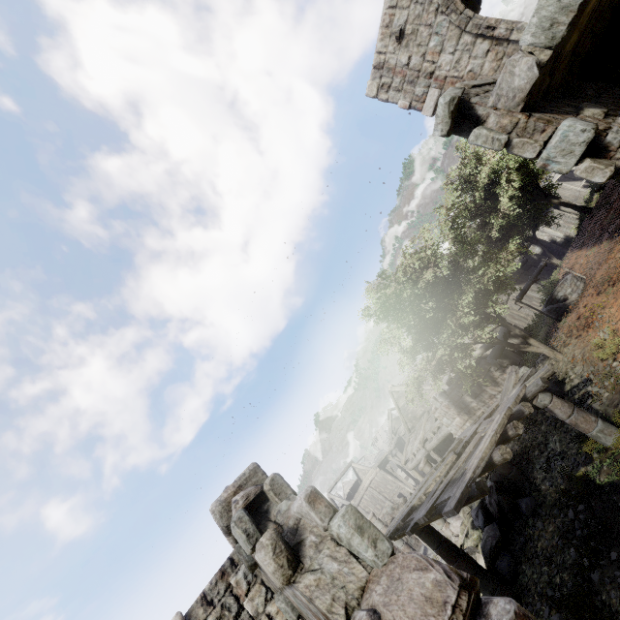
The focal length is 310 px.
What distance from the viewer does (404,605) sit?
1916 mm

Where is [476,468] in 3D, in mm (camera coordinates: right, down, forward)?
(3331, 3175, 6215)

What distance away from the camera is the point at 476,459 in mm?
6555

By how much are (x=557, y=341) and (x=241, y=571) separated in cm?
1305

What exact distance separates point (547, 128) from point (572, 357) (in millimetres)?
10223

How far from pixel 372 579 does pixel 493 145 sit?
16.3 feet

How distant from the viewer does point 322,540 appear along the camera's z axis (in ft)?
9.25

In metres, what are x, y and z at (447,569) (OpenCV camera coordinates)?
(0.89, 1.68, 2.01)

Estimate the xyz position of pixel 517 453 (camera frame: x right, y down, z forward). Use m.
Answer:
(7.50, 5.19, 11.19)

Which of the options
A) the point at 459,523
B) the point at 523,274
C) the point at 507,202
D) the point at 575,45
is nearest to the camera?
the point at 575,45

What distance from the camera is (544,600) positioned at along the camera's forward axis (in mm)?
7383

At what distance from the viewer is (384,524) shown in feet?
67.9

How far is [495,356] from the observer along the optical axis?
1795cm

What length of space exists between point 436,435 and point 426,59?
1914cm

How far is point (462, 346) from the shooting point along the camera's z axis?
1112 cm

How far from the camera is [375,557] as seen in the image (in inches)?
94.0

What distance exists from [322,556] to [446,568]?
1.13 m

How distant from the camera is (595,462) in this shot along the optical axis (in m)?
7.98

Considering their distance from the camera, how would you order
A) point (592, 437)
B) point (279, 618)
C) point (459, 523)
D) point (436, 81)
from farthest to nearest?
point (459, 523)
point (436, 81)
point (592, 437)
point (279, 618)

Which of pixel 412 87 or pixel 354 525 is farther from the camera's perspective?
pixel 412 87

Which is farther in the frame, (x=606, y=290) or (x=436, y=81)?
(x=606, y=290)

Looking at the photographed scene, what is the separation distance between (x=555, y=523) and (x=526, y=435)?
3.45 meters

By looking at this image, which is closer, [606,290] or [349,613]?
[349,613]
